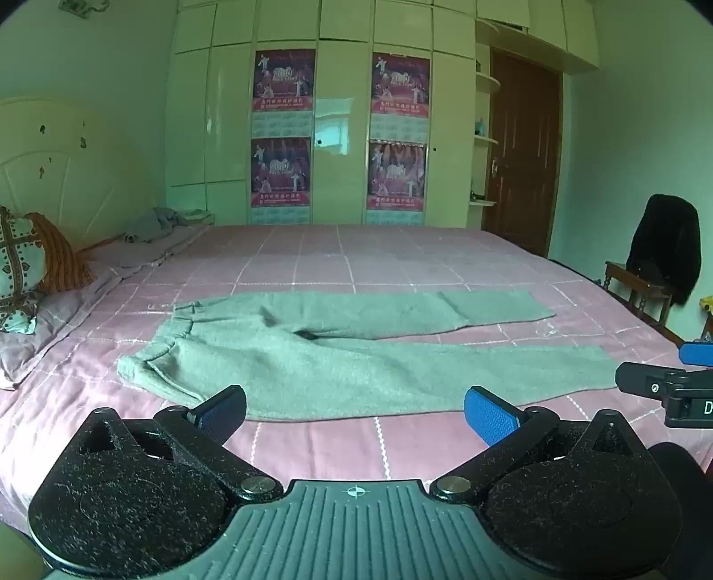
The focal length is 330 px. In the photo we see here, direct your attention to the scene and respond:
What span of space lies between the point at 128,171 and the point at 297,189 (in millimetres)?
1034

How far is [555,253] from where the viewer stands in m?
2.750

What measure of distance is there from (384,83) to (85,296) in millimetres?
1957

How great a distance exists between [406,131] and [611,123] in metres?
1.773

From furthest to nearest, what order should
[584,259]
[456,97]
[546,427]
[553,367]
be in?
[584,259] > [456,97] > [553,367] > [546,427]

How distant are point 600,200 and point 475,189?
110.8 cm

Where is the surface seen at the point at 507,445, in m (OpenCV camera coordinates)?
(0.040, 0.035, 0.076)

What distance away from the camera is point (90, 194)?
0.994 metres

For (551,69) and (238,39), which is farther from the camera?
(551,69)

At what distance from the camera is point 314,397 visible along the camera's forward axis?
464 mm

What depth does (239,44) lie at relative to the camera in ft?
4.887

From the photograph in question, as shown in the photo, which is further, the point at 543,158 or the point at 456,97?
the point at 543,158

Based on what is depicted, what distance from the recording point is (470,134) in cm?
194.6

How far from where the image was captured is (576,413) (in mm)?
404

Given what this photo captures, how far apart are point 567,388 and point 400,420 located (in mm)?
291

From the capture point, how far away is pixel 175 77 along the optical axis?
1500mm

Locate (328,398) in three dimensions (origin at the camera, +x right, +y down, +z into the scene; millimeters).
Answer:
(-34, 124, 465)

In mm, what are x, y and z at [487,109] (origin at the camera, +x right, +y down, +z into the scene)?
(1073, -1601, 2177)

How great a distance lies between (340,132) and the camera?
1.862m

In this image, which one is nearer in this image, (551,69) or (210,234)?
(210,234)

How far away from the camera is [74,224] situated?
2.985 ft

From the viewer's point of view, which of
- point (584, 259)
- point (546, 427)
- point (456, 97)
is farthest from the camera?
point (584, 259)

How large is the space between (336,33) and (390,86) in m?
0.501
